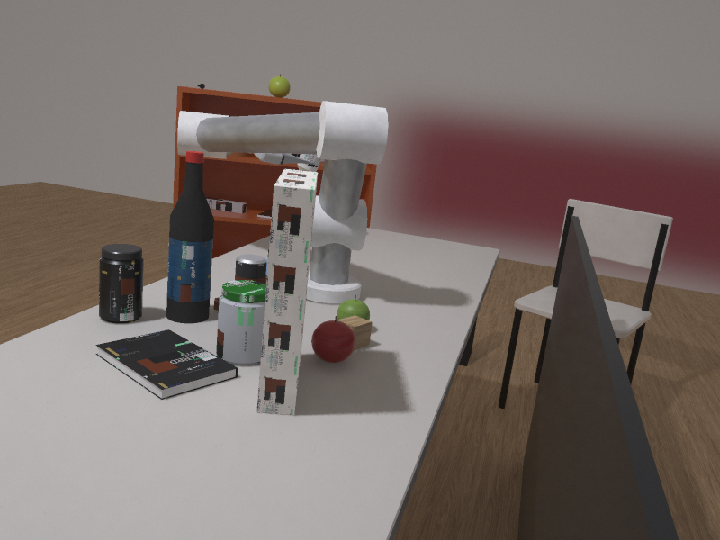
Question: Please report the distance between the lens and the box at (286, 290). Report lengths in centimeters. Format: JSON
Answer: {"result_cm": 82.0}

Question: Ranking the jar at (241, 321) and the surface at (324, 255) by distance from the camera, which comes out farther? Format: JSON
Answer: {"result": "surface at (324, 255)"}

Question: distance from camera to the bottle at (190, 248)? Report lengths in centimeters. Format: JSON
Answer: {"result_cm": 111.7}

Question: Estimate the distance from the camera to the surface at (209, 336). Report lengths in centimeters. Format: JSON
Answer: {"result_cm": 110.5}

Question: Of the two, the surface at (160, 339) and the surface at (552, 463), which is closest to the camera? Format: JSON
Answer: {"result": "surface at (160, 339)"}

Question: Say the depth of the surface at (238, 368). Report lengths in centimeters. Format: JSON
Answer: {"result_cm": 95.7}

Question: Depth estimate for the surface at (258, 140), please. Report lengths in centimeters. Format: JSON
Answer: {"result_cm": 139.8}

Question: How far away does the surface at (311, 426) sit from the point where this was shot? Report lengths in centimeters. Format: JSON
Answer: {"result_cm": 84.3}

